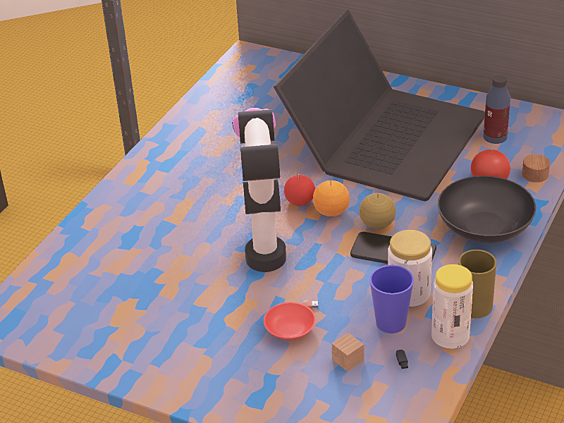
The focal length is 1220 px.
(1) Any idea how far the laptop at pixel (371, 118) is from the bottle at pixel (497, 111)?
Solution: My estimate is 0.29 metres.
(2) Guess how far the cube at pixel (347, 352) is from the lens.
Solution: Its depth is about 2.13 metres.
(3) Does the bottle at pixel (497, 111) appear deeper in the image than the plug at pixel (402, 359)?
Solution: Yes
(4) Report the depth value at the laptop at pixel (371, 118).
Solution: Close to 2.74 metres.
